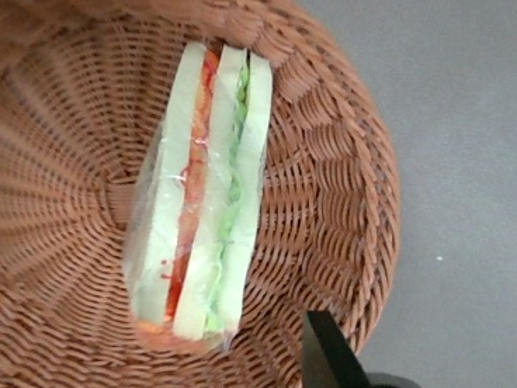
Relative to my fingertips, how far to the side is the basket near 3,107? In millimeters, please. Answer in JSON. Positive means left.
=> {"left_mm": 100}
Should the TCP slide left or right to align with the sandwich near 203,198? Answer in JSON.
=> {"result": "right"}
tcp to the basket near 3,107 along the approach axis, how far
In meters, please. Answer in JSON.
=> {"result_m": 0.182}
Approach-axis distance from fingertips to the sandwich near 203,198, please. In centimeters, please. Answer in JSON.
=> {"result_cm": 8.1}
